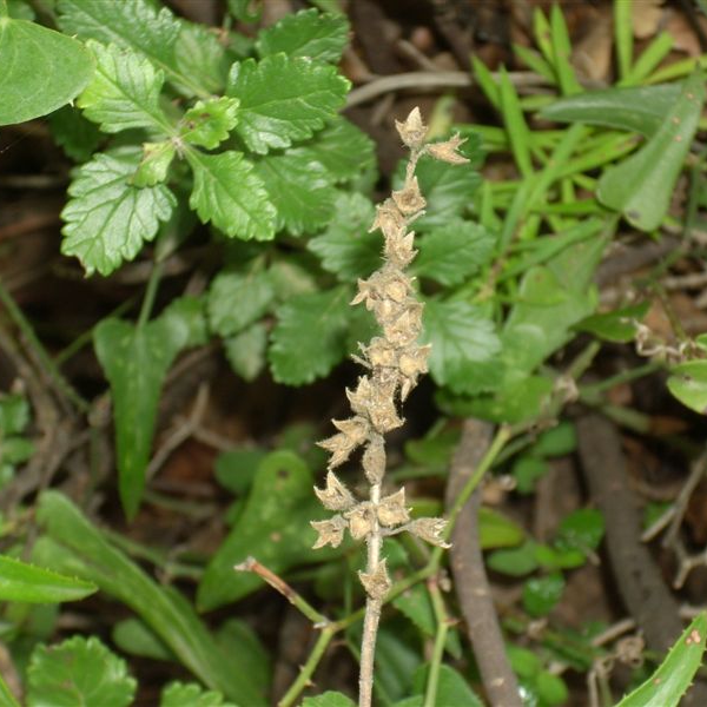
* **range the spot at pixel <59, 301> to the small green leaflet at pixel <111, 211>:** 18 centimeters
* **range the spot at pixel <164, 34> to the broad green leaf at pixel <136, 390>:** 9 centimeters
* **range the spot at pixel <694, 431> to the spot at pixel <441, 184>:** 13 centimeters
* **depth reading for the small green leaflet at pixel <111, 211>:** 27 centimeters
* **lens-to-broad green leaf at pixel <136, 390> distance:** 34 centimeters
